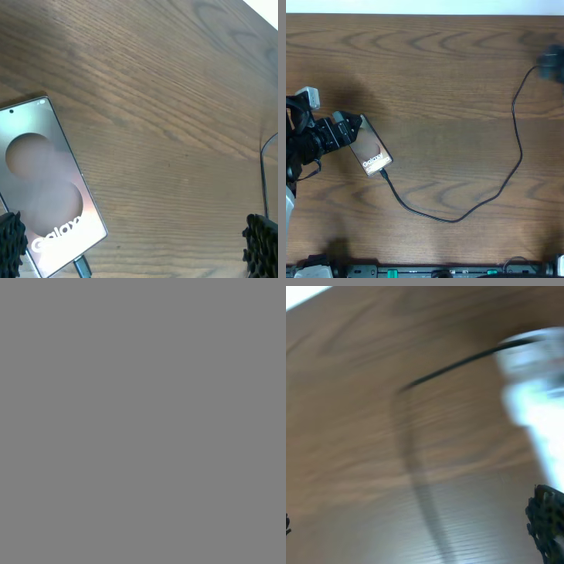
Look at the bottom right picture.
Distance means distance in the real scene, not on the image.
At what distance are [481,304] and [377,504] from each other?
0.31 m

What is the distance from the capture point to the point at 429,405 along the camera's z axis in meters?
0.34

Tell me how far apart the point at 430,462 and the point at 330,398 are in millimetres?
183

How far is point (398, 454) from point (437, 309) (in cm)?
21.0

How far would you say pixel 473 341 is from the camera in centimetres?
34.0

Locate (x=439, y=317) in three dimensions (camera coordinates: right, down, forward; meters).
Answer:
(0.020, -0.150, 0.353)

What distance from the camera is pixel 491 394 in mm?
329

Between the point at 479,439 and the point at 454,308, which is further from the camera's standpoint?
the point at 454,308

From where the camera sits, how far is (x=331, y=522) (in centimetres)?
35.6

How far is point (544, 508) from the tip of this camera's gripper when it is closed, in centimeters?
5.1

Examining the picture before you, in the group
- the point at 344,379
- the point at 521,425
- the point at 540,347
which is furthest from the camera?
the point at 344,379

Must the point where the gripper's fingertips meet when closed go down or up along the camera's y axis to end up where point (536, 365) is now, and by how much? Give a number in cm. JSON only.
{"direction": "up", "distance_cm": 10.1}

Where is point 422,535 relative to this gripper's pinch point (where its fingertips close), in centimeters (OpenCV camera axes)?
(0.7, 11.0, 23.3)

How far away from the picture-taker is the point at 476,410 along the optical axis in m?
0.33

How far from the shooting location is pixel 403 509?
1.101 feet

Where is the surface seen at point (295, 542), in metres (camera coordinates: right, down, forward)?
(-0.200, 0.182, 0.365)

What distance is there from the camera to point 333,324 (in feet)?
1.28

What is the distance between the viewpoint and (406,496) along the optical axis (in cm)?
33.7

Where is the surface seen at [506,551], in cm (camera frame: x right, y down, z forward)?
(9.5, 14.8, 30.6)

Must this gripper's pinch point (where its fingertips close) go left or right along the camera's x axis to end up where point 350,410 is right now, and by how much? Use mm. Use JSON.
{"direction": "left", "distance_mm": 101}

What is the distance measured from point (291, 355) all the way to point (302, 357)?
0.94 inches

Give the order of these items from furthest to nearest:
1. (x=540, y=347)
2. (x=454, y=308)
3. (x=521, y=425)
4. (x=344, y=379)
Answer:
(x=344, y=379) → (x=454, y=308) → (x=521, y=425) → (x=540, y=347)

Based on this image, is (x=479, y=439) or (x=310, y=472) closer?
(x=479, y=439)

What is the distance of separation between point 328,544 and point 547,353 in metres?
0.38

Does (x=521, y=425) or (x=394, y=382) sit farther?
(x=394, y=382)

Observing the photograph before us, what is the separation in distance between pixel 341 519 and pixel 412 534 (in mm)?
107

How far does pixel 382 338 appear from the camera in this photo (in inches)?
14.49
